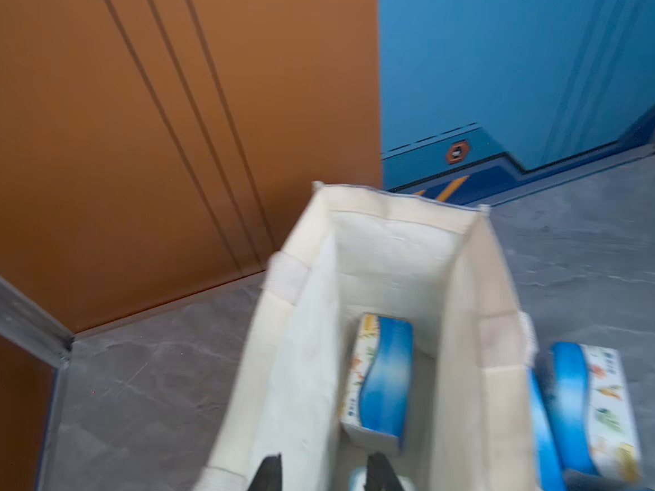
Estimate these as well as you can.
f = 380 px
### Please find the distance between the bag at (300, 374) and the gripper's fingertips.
about 10.2 in

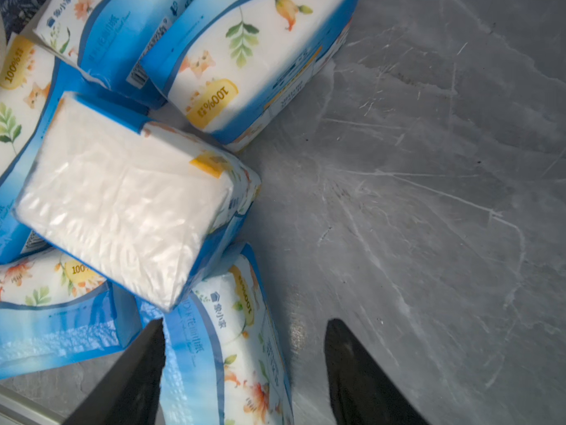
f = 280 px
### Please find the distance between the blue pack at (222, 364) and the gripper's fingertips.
about 3.2 in

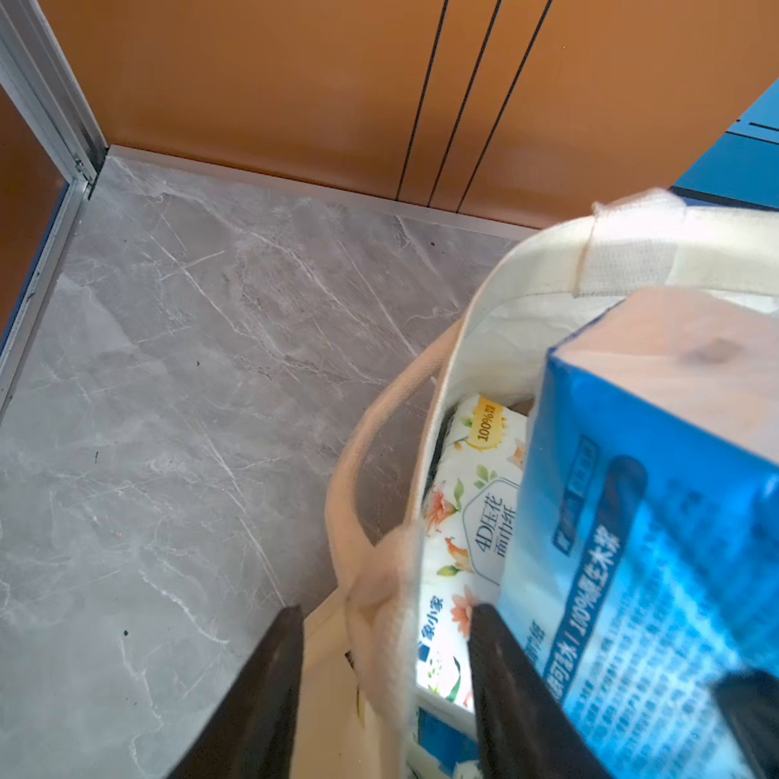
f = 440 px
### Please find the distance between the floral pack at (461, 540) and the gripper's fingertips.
about 3.7 in

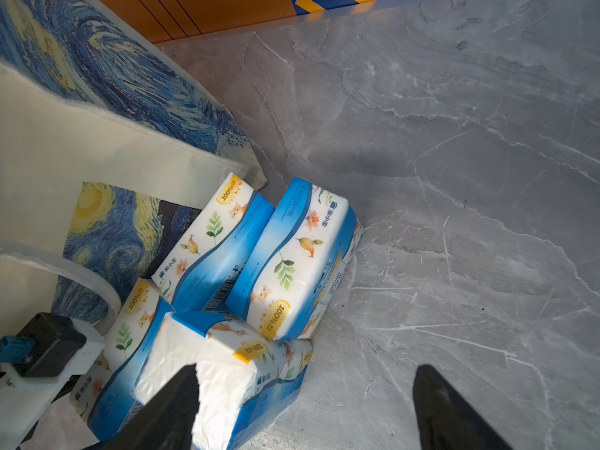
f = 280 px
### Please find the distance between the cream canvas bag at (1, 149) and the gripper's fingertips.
about 9.0 in

